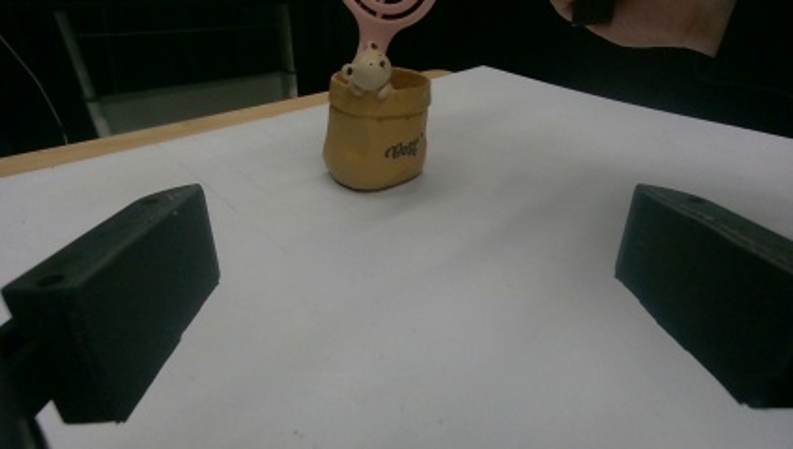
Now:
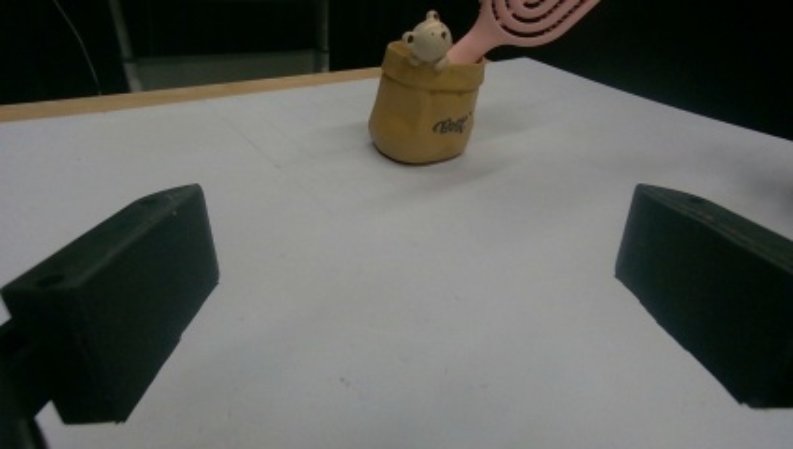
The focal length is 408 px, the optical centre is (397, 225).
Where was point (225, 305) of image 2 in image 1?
[175, 366]
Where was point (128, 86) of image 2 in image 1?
[95, 130]
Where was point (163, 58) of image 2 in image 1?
[128, 95]
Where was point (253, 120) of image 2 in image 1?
[208, 160]
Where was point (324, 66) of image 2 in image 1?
[292, 88]
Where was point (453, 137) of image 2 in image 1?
[407, 160]
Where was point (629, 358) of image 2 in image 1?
[586, 373]
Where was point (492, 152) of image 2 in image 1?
[450, 169]
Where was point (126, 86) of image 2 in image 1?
[93, 130]
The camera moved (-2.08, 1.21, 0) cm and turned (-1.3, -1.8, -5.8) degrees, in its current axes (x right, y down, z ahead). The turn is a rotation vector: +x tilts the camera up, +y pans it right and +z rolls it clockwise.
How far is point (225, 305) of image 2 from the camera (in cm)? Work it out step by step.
Match in image 1: (175, 366)
Lens distortion: small
With the camera's turn undone = (175, 366) rotated by (1.3, 1.8, 5.8) degrees = (181, 332)
Parallax in x = 181 - 225 = -44 px
Pixels from centre = 181 - 397 = -216 px
Depth = (focal length * move right - pixels from centre * move ahead) / parallax = (408 * (-2.08) - (-216) * 0) / (-44) = (-848.64 - 0) / (-44) = -848.64 / (-44) = 19.3 cm
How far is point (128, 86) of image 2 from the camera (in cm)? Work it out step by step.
Match in image 1: (95, 130)
Lens distortion: small
With the camera's turn undone = (95, 130) rotated by (1.3, 1.8, 5.8) degrees = (124, 93)
Parallax in y = 93 - 86 = 7 px, too small to triangulate
Estimated depth ≈ 143.9 cm
